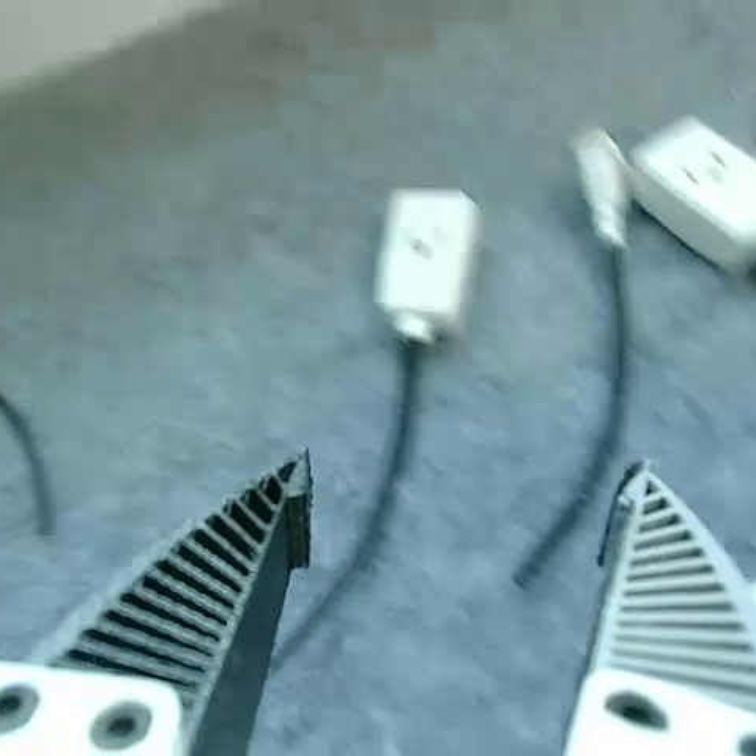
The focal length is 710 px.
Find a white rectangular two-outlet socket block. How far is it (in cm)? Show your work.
Location: (696, 181)
Edges: (676, 236), (744, 151)
Span in the image = sqrt((744 - 676)^2 + (236 - 151)^2) = 109 px
Physical span: about 3.8 cm
Depth = focal length * physical span / span in the image = 710 * 3.8 / 109 = 24.8 cm
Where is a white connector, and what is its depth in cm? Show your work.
Location: (430, 240)
Edges: (381, 255), (471, 272)
Span in the image = sqrt((471 - 381)^2 + (272 - 255)^2) = 92 px
Physical span: about 3.4 cm
Depth = focal length * physical span / span in the image = 710 * 3.4 / 92 = 26.2 cm
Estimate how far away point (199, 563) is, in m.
0.10
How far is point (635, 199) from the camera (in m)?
0.27
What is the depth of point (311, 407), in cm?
26.3
